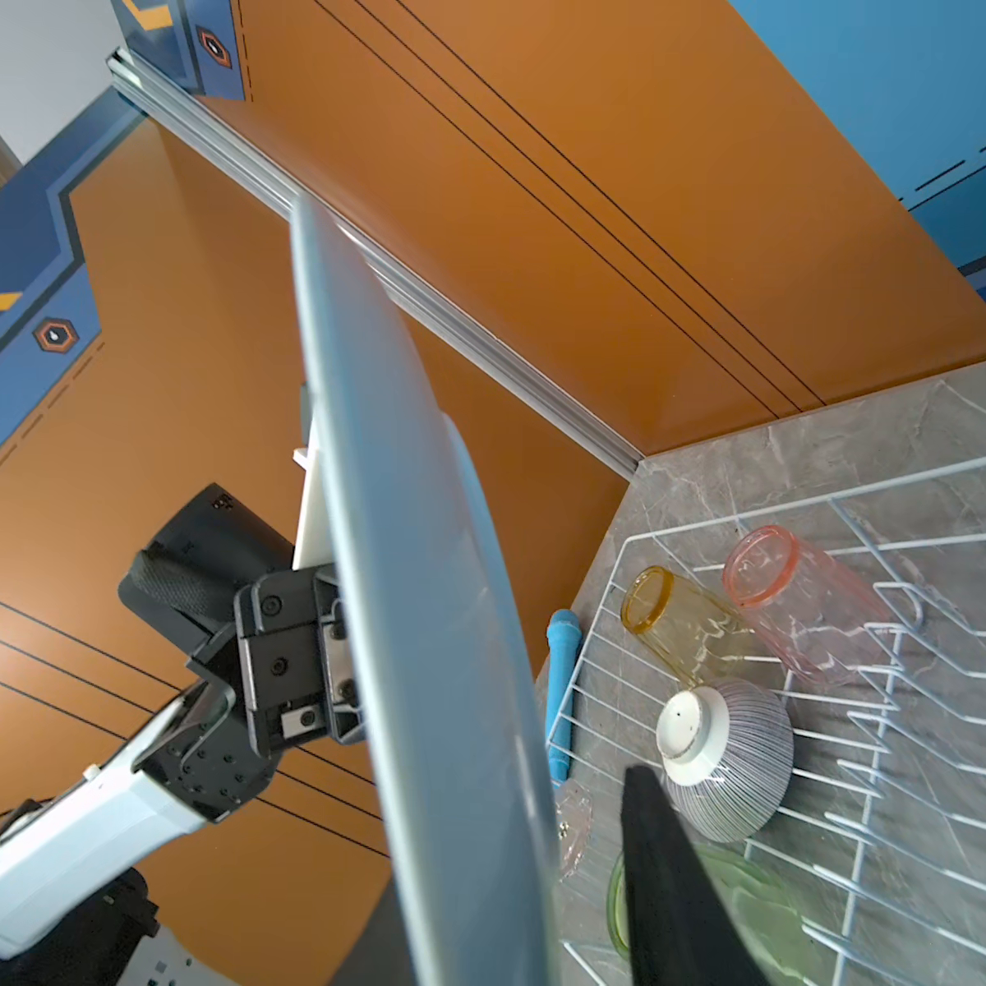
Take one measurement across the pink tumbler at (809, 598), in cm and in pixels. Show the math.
Actual span ~ 7.3 cm
Endpoints: (766, 642), (843, 565)
Apparent span = sqrt((843 - 766)**2 + (642 - 565)**2) = 109 px
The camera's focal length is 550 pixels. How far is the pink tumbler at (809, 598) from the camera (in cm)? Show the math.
Distance from the camera = focal length * actual span / apparent span = 550 * 7.3 / 109 = 36.8 cm
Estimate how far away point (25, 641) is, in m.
0.672
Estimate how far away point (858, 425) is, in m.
0.560
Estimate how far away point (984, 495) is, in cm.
40.6
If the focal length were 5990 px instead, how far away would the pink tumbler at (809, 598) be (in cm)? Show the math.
Distance from the camera = focal length * actual span / apparent span = 5990 * 7.3 / 109 = 401.2 cm
